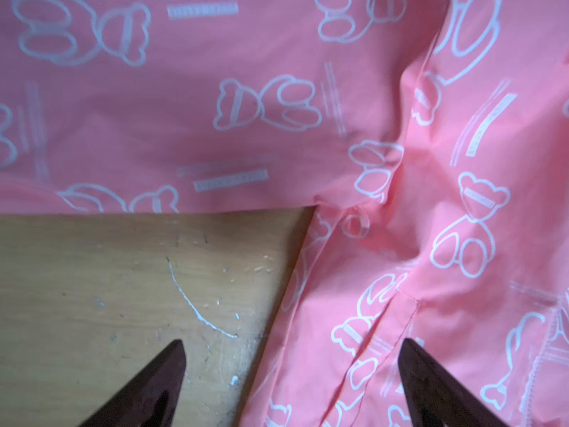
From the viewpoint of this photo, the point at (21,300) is 140 millimeters away.
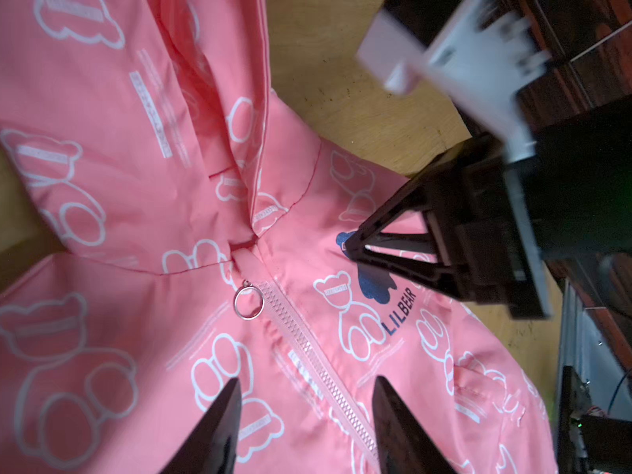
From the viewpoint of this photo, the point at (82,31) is 112 millimeters away.
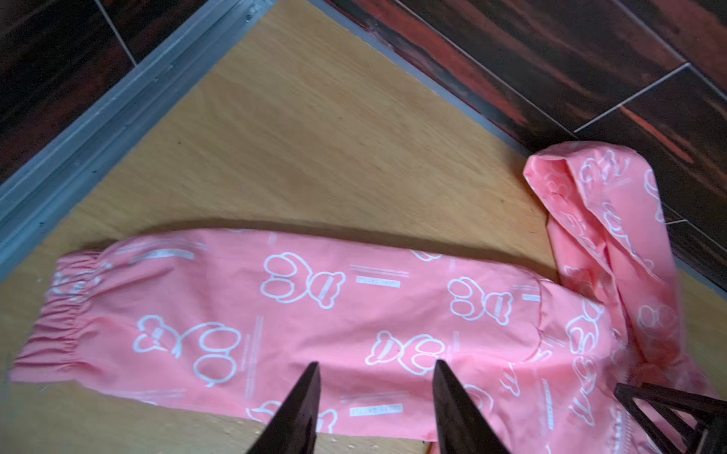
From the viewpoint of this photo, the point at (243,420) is 192 millimeters away.
